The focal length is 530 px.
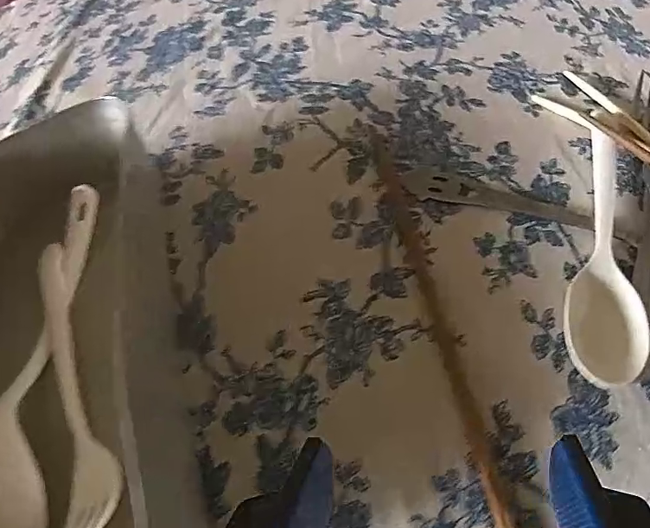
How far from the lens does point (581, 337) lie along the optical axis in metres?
0.17

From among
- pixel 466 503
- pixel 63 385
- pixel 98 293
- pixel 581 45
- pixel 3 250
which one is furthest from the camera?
pixel 581 45

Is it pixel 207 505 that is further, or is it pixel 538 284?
pixel 538 284

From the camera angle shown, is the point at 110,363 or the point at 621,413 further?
the point at 110,363

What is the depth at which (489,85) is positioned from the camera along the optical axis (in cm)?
27.1

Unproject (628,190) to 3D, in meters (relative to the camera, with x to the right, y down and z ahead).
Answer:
(0.139, -0.037, 0.217)

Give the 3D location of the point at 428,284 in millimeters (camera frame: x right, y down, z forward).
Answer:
(40, 8, 204)

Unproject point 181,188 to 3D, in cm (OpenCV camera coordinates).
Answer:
(-7.2, -3.8, 25.6)

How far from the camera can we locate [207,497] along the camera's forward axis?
0.17m

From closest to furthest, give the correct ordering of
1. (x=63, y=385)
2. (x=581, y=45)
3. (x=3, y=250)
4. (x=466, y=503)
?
(x=466, y=503), (x=63, y=385), (x=3, y=250), (x=581, y=45)

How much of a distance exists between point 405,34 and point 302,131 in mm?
106

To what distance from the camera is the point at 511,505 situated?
0.497 ft

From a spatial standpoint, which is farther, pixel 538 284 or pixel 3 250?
pixel 3 250

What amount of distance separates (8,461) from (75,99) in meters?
0.25

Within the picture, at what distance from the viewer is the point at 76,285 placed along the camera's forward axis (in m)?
0.23

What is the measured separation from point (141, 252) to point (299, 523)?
0.13 m

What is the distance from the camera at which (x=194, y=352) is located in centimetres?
20.3

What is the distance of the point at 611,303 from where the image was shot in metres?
0.17

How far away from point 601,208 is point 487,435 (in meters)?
0.11

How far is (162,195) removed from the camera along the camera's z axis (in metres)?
0.25

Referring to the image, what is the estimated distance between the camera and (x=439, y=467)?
6.42 inches

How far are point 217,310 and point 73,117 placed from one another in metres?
0.12

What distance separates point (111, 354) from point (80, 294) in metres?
0.04
